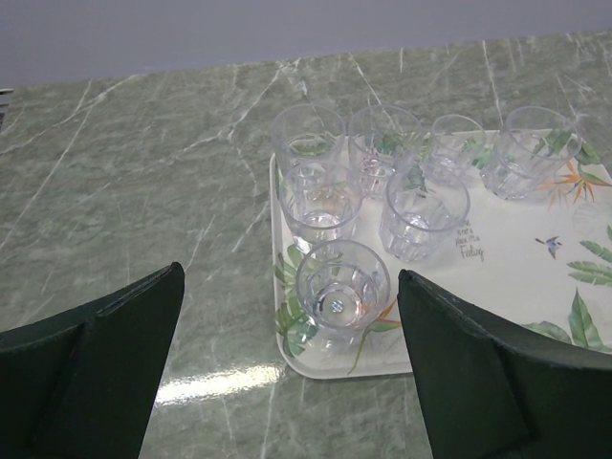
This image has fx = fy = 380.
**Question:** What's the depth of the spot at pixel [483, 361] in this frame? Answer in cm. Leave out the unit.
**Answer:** 7.8

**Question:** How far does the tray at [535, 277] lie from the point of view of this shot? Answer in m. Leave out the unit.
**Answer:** 0.430

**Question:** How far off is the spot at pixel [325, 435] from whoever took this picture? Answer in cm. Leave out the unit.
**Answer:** 35.6

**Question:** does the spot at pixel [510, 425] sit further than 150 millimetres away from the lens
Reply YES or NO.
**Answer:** NO

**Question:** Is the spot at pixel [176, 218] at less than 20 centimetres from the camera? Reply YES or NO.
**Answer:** NO

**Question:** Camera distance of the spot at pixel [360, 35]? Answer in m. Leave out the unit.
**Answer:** 0.613

